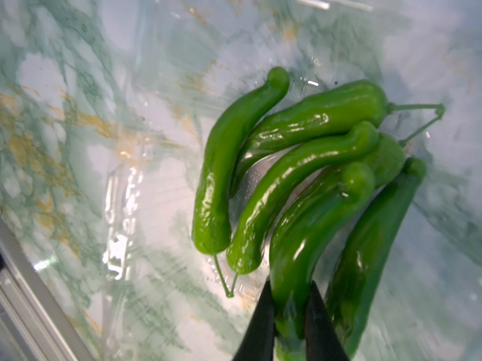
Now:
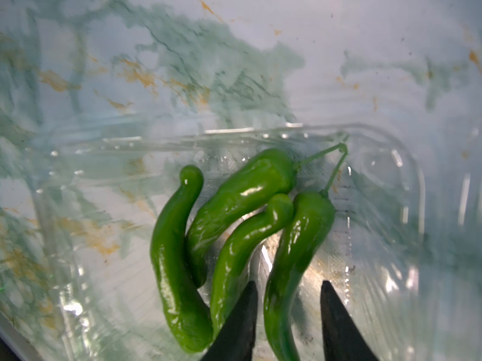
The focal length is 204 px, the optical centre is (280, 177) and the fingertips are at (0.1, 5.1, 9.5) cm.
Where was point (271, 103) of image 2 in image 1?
[363, 56]
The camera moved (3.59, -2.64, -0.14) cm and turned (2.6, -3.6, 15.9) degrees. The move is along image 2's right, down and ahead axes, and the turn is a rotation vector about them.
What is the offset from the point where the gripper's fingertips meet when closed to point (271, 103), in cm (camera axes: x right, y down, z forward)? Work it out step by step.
Same point in image 1: (363, 56)
Lens distortion: small
With the camera's turn undone = (363, 56) rotated by (-2.6, 3.6, -15.9) degrees = (340, 46)
Shift in x = 340 - 271 = 69 px
Pixels from centre = 340 - 280 = 60 px
Depth = (focal length * move right - pixels from centre * move ahead) / shift = (204 * 3.59 - 60 * (-0.14)) / 69 = (732.36 - (-8.4)) / 69 = 740.76 / 69 = 10.7 cm
Right of the camera ~ -0.5 cm
Down from the camera ~ -3.6 cm
Offset = (right, down, depth) - fingertips = (-0.5, -3.6, 10.7) - (0.1, 5.1, 9.5) = (-0.6, -8.7, 1.2) cm
Would the fingertips close on that exact spot? no
